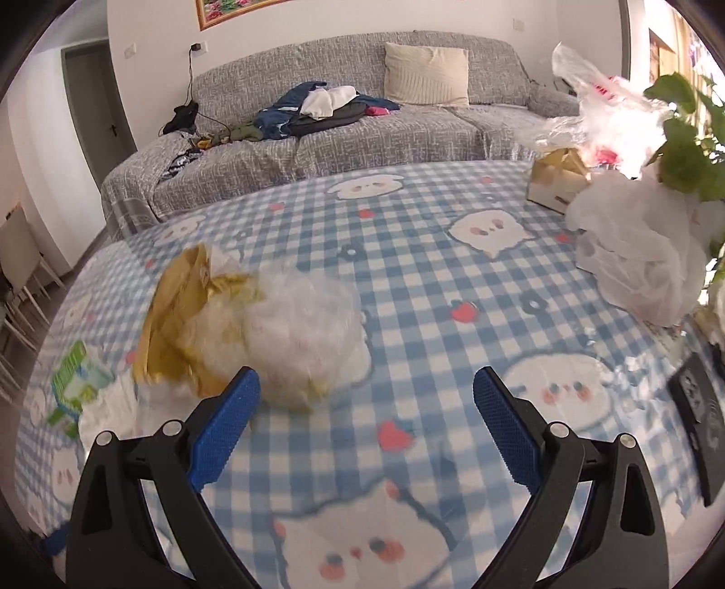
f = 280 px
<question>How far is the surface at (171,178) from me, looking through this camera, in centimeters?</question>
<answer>approx. 84 cm</answer>
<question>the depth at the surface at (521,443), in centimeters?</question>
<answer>approx. 7 cm</answer>
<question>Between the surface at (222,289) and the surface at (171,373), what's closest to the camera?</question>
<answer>the surface at (171,373)</answer>
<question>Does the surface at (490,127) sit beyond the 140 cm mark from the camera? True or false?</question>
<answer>false</answer>
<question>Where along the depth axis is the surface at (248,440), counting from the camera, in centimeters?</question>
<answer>approx. 17 cm</answer>
